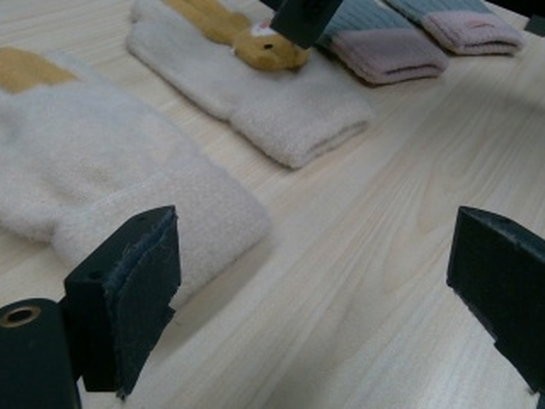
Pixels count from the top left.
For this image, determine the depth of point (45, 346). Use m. It's 0.05 meters away.
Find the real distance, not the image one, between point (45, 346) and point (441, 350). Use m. Best guess: 0.14 meters.
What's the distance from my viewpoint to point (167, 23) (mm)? 268 millimeters or so.
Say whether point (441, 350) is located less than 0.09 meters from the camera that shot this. No.
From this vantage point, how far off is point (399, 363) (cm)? Estimated at 14 centimeters.
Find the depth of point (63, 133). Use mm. 168 millimeters.
